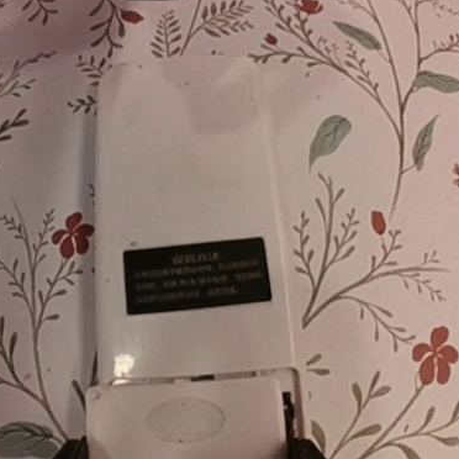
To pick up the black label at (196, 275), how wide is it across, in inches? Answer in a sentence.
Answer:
Side to side, the width of the black label at (196, 275) is about 0.7 inches.
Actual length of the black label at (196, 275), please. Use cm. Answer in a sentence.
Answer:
Lengthwise, the black label at (196, 275) comes in at around 3.7 centimeters.
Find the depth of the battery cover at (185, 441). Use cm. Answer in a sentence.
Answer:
In this image, the depth of the battery cover at (185, 441) is roughly 9.3 centimeters.
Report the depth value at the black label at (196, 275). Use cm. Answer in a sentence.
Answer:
In camera coordinates, the black label at (196, 275) has a depth of 10.7 centimeters.
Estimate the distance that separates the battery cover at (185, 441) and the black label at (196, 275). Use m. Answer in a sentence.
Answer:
The distance separating the battery cover at (185, 441) and the black label at (196, 275) is roughly 0.041 meters.
